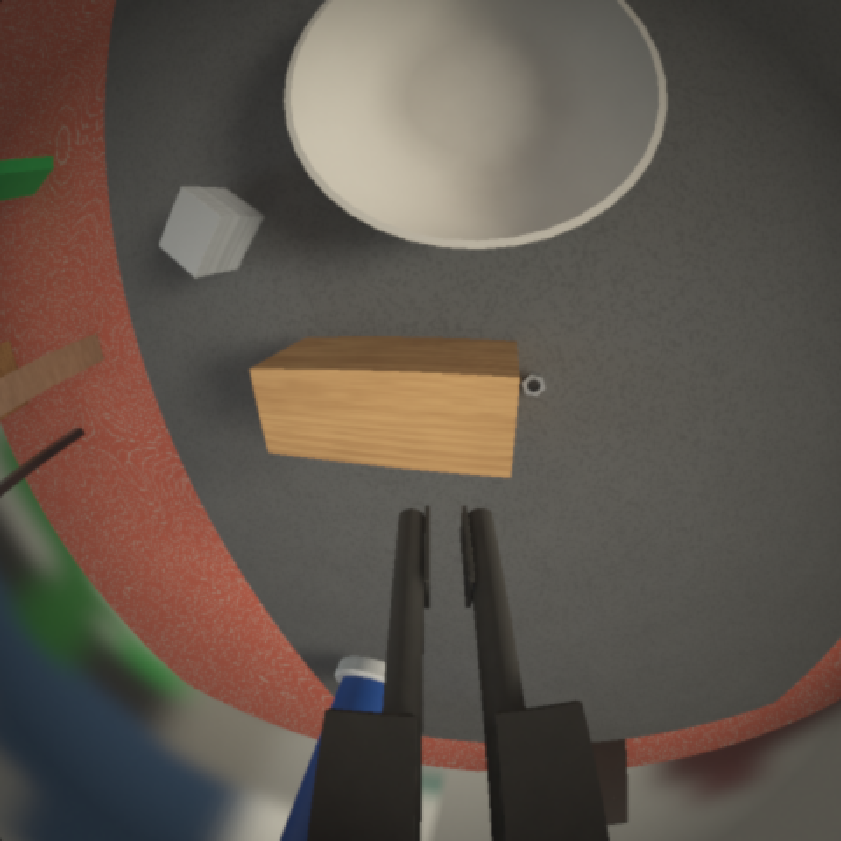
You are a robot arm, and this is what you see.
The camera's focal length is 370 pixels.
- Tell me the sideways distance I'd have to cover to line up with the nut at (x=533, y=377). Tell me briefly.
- 4.2 cm to the right, roughly.
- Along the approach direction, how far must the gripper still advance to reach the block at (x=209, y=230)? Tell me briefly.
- I'd say 6.3 cm.
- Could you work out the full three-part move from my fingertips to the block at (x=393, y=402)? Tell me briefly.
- Estimate: 1.8 cm to the left, 3.1 cm up and 2.8 cm forward.
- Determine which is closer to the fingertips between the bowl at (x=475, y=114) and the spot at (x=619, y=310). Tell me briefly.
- The answer is the spot at (x=619, y=310).
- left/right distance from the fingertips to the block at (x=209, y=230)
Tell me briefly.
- That's 10.3 cm to the left.
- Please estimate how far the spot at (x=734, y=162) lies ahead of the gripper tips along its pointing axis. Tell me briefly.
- The spot at (x=734, y=162) is 5.1 cm ahead.
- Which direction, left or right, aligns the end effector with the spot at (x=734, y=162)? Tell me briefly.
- My answer: right.
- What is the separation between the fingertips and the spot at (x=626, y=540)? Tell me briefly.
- About 14.5 cm straight-line.
